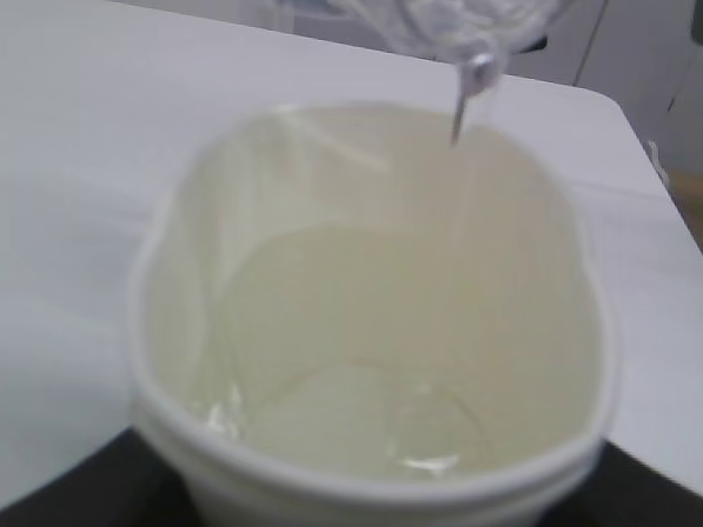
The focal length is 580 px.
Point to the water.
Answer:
[358, 369]

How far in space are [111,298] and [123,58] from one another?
24.8 cm

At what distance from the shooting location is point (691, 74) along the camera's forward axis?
1.247m

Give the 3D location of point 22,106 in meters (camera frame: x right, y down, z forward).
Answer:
(-0.186, -0.089, 0.327)

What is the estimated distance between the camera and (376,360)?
0.181 metres

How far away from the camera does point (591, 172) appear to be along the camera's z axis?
0.354 metres

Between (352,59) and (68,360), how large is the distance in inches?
13.44

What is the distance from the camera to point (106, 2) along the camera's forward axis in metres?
0.490

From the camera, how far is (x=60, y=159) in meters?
0.289

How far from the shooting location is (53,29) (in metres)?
0.425

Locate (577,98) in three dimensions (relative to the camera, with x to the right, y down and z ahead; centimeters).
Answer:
(17.7, -13.0, 45.4)

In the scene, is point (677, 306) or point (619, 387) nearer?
point (619, 387)

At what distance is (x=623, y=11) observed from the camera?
116.3cm

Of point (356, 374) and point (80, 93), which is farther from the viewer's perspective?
point (80, 93)

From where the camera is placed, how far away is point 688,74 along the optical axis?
4.093 feet

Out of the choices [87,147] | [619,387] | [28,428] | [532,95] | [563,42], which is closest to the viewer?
[28,428]

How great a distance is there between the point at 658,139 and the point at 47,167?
4.563ft

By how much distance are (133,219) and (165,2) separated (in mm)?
424
